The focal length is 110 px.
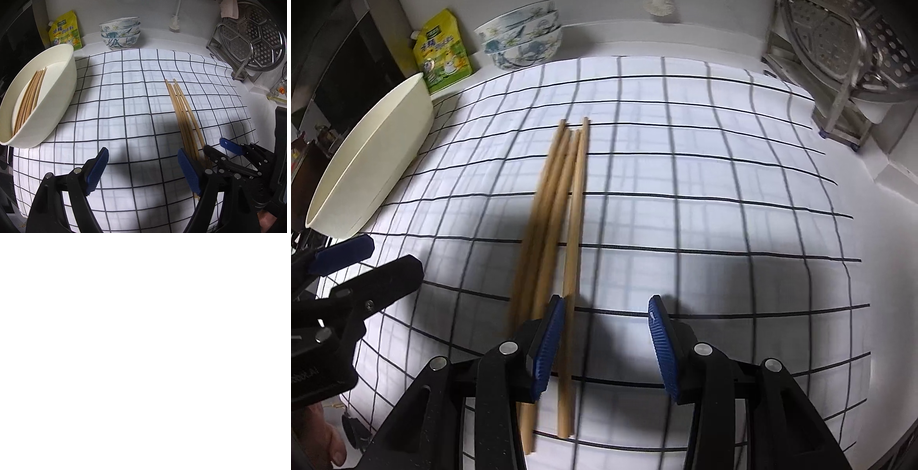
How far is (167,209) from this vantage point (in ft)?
0.409

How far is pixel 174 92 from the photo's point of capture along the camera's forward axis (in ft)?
0.716

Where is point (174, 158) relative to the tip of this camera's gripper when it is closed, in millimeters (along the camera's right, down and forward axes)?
(50, 26, 32)

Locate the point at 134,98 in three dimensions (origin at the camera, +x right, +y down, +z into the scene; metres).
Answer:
(-0.017, -0.041, 0.206)

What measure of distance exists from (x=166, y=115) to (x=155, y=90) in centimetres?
5.9

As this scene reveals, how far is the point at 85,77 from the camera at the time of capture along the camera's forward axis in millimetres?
223

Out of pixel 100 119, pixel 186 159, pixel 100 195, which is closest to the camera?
pixel 186 159

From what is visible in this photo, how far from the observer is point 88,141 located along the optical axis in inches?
6.45

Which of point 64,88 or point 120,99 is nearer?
point 64,88

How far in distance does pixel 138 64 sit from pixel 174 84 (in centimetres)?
10.3

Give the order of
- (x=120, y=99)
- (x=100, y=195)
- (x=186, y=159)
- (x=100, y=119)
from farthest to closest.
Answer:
(x=120, y=99) → (x=100, y=119) → (x=100, y=195) → (x=186, y=159)

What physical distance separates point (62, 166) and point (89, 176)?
12.7cm

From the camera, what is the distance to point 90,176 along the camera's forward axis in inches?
2.70

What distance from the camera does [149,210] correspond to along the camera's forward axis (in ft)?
0.404

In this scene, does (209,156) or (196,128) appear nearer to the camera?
(209,156)

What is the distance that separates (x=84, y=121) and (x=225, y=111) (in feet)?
1.009

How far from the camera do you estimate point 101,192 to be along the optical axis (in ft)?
0.427

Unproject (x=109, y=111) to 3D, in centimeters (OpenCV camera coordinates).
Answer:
(-6.0, -1.5, 19.0)

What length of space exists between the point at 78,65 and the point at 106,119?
19.6 cm

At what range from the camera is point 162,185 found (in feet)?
0.469

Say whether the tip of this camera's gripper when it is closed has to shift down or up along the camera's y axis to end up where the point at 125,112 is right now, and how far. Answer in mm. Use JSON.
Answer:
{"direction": "up", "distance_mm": 47}

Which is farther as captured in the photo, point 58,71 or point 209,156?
point 58,71

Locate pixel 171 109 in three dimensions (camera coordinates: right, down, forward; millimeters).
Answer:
(53, -19, 201)

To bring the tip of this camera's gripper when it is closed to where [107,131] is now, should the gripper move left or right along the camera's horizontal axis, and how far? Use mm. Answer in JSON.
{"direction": "left", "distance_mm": 59}

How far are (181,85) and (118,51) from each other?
0.187m

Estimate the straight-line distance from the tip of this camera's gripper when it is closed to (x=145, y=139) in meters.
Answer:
0.043

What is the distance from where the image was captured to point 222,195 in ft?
0.423
